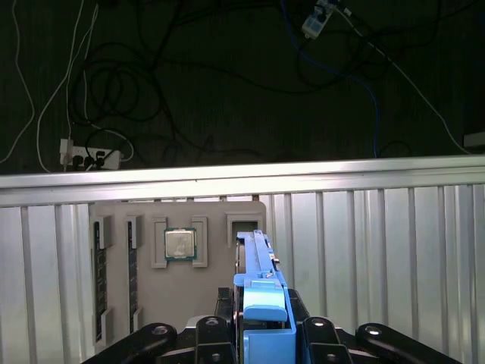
1. In the camera's view, which way would the power strip need to slide to line up with the disk: right or left?
right
2. Someone ordered these by distance from the lens, farthest first: the disk, then the square processor chip at <180, 243>. Is that wrong or correct?
wrong
3. If the camera's near clipping plane were pushed steadily outward, which of the square processor chip at <180, 243> or the disk would get clipped first?
the disk
4. To keep the disk from colliding with the power strip, which sideways direction in the image should it not be moved, left or right?
left
5. With a gradient filter shading the upper part of the frame, which of the power strip or the square processor chip at <180, 243> receives heavier shading?
the power strip
